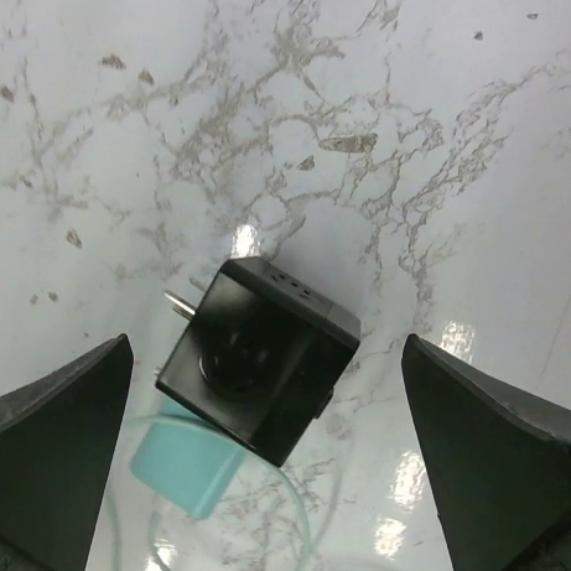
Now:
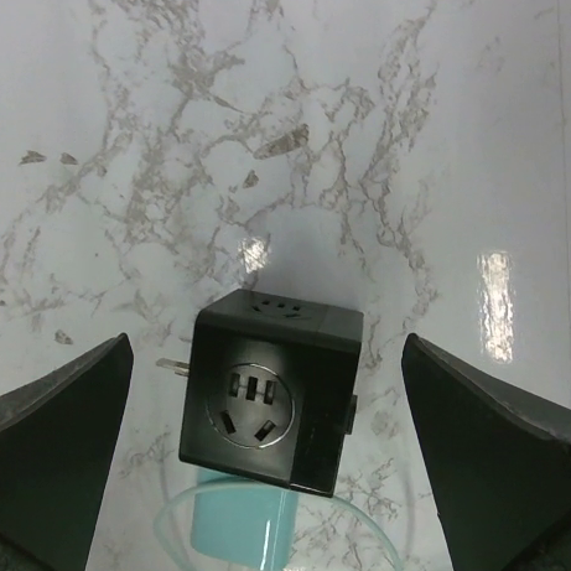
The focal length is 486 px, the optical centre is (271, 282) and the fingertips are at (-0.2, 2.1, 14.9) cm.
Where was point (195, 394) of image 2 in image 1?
[193, 333]
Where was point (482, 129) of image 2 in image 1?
[527, 201]
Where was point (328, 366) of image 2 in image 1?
[327, 350]
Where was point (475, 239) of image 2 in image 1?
[483, 293]
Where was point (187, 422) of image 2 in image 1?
[177, 355]
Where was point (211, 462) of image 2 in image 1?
[184, 398]
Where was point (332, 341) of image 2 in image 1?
[336, 331]
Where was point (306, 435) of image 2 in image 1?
[280, 404]
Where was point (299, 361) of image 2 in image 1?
[301, 338]
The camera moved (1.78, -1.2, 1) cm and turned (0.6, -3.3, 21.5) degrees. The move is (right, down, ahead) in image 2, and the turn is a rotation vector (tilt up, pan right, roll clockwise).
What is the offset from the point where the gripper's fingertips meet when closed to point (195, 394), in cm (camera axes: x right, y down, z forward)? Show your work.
In image 1: (193, 333)
Lens distortion: small
With the camera's turn undone = (193, 333) rotated by (-0.6, 3.3, -21.5) degrees = (246, 357)
Shift in x = 246 - 195 = 51 px
Pixels from centre = 246 - 271 = -25 px
Depth = (focal length · move right - pixels from centre · move ahead) / shift = (486 · 1.78 - (-25) · 1) / 51 = (865.08 - (-25)) / 51 = 890.08 / 51 = 17.5 cm
Right of the camera = (x - centre x) · depth / focal length = (195 - 271) · 17.5 / 486 = -2.7 cm
Down from the camera = (y - centre y) · depth / focal length = (394 - 282) · 17.5 / 486 = 4.0 cm
Offset = (right, down, depth) - fingertips = (-2.7, 4.0, 17.5) - (-0.2, 2.1, 14.9) = (-2.5, 1.9, 2.6) cm
Would closing now pinch that exact spot? no
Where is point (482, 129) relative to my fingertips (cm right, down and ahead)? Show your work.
In image 1: (527, 201)
Lens distortion: small
With the camera's turn undone = (527, 201) rotated by (-0.6, 3.3, -21.5) degrees = (514, 108)
Shift in x = 514 - 482 = 32 px
Pixels from centre = 514 - 271 = 243 px
Depth = (focal length · move right - pixels from centre · move ahead) / shift = (486 · 1.78 - 243 · 1) / 32 = (865.08 - 243) / 32 = 622.08 / 32 = 19.4 cm
Right of the camera = (x - centre x) · depth / focal length = (482 - 271) · 19.4 / 486 = 8.4 cm
Down from the camera = (y - centre y) · depth / focal length = (129 - 282) · 19.4 / 486 = -6.1 cm
Offset = (right, down, depth) - fingertips = (8.4, -6.1, 19.4) - (-0.2, 2.1, 14.9) = (8.6, -8.2, 4.5) cm
Would closing now pinch that exact spot? no
